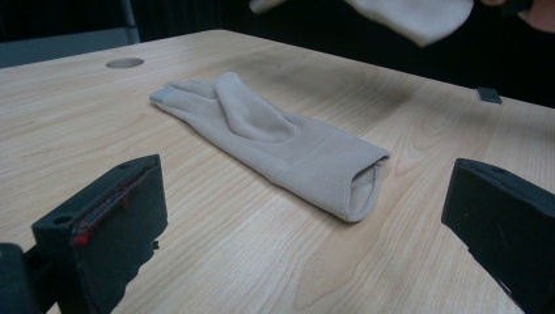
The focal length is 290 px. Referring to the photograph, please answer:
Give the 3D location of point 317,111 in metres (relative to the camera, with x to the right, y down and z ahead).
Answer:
(0.041, -0.047, 0.294)

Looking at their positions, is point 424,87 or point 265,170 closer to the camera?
point 265,170

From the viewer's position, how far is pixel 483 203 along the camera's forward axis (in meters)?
0.075

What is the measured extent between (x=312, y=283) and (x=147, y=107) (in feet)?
0.786

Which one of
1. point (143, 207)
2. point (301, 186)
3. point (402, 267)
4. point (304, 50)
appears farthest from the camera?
point (304, 50)

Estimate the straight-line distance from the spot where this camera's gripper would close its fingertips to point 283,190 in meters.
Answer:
0.083

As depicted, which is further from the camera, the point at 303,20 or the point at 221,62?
the point at 303,20

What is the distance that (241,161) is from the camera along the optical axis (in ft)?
0.724

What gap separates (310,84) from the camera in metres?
0.357

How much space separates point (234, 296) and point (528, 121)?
0.336 metres

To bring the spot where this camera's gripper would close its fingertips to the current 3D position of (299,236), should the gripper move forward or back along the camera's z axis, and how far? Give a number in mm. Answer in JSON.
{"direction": "forward", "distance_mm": 50}

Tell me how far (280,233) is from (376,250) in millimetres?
54

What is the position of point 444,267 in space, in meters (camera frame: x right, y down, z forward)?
(0.088, 0.059, 0.150)

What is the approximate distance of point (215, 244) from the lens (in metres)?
0.157

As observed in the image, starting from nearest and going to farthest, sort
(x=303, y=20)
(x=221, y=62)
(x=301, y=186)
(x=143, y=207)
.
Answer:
(x=143, y=207)
(x=301, y=186)
(x=221, y=62)
(x=303, y=20)

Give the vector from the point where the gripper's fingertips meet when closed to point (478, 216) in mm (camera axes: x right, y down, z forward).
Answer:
(45, 9, -37)

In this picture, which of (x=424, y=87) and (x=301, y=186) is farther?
(x=424, y=87)

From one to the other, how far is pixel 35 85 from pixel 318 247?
0.371 metres

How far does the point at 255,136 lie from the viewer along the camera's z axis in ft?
0.815

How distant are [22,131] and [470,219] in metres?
0.323

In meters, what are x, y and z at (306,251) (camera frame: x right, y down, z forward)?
(0.016, 0.052, 0.155)

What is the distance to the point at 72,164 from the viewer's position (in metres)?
0.210

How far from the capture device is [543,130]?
27.6 centimetres

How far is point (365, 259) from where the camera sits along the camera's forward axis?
0.152 m

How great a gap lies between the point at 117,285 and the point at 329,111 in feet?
0.844

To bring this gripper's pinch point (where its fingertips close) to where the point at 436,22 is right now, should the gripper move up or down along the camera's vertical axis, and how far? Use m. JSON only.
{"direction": "up", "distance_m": 0.126}

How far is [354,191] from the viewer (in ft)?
0.642
